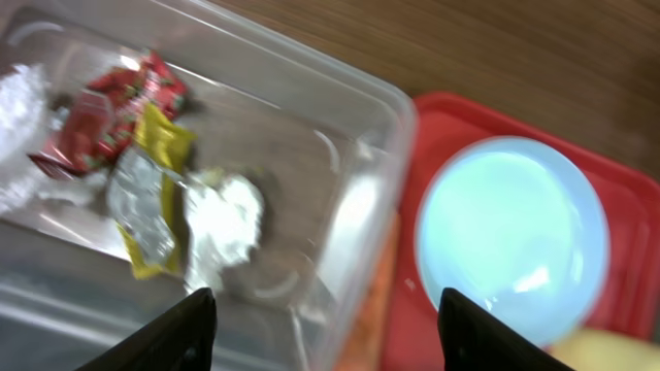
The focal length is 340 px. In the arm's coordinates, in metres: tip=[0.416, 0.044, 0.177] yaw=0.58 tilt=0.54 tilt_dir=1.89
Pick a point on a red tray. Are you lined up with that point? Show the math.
Red tray: pixel (459, 123)
Spot straight below the gripper: (294, 241)
Gap right in the picture ~ 0.149 m
Gap up in the picture ~ 0.108 m
Picture right, in the arm's axes = (cos(yaw), sin(yaw)) = (cos(0.58), sin(0.58)) = (0.836, 0.548)
Picture up, in the arm's axes = (-sin(yaw), cos(yaw)) = (-0.548, 0.836)
Move = gap right * picture right + gap up * picture up = 0.149 * (0.836, 0.548) + 0.108 * (-0.548, 0.836) = (0.065, 0.172) m
Goal = tip + move = (0.416, 0.044) + (0.065, 0.172) = (0.481, 0.216) m
Distance to move = sqrt(0.065**2 + 0.172**2) = 0.184 m
Lined up (within 0.02 m)? 0.184 >= 0.02, so no
